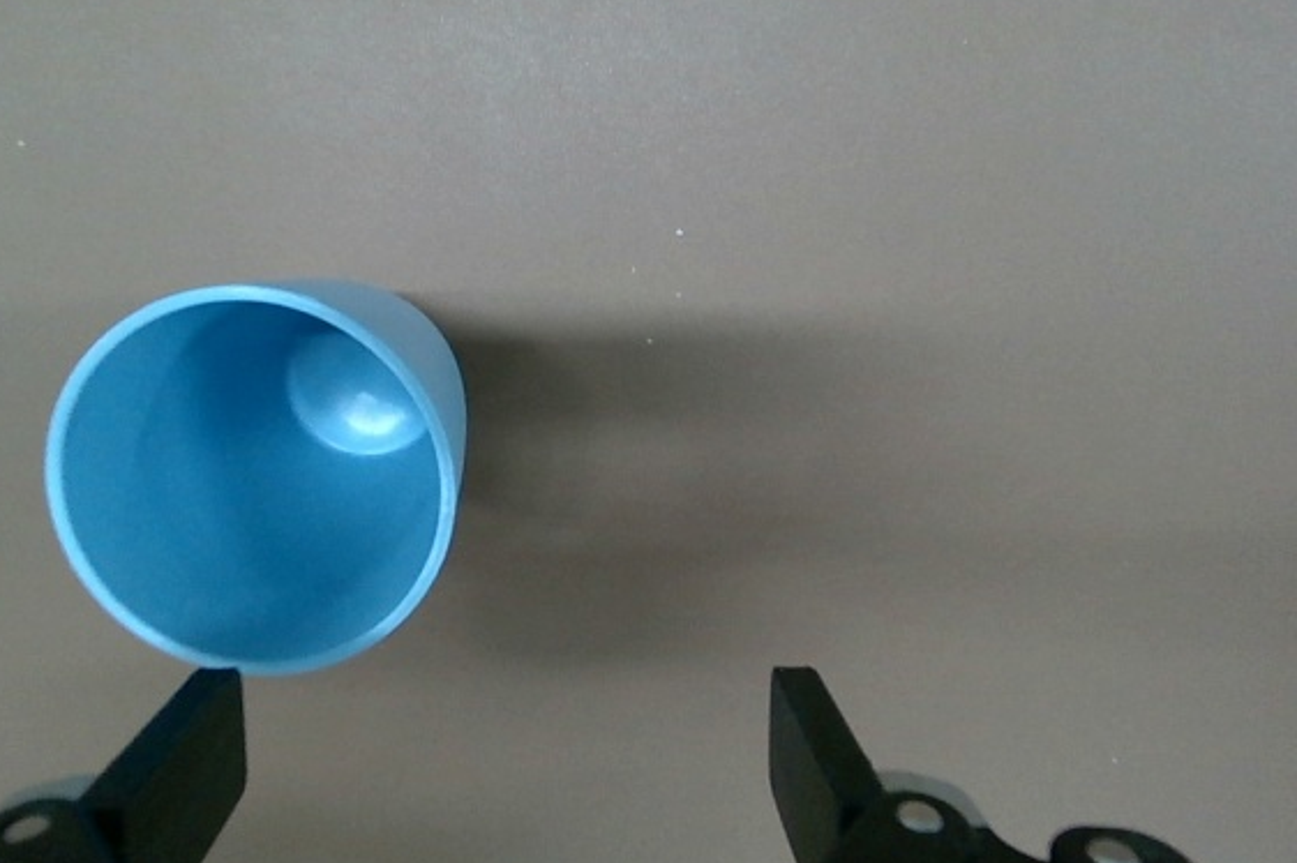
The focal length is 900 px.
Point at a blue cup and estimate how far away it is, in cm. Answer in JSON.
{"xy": [259, 441], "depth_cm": 25.1}
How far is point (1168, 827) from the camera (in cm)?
29.4
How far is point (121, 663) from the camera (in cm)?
27.8
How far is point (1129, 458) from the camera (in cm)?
27.2
